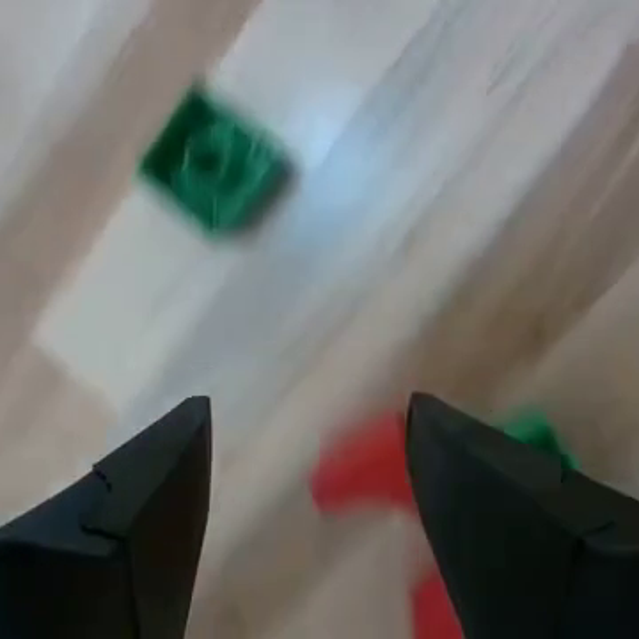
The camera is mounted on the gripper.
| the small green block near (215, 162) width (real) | 3.9 centimeters |
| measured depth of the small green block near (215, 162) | 15.7 centimeters |
